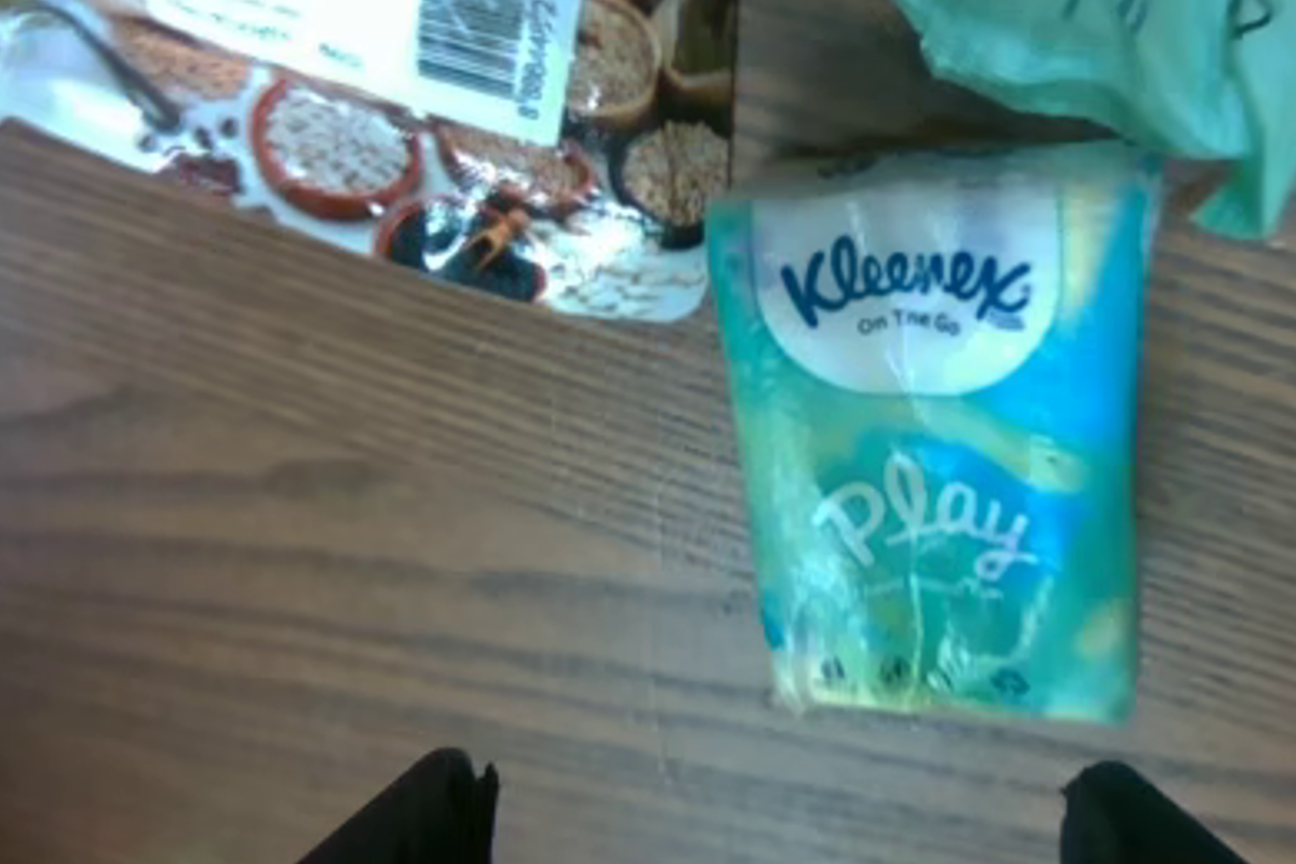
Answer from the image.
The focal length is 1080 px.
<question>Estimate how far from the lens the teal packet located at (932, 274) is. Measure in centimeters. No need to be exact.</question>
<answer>12 cm</answer>
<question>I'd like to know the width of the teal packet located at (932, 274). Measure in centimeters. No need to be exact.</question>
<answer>5 cm</answer>
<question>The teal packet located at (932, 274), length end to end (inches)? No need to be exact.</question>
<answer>3 in</answer>
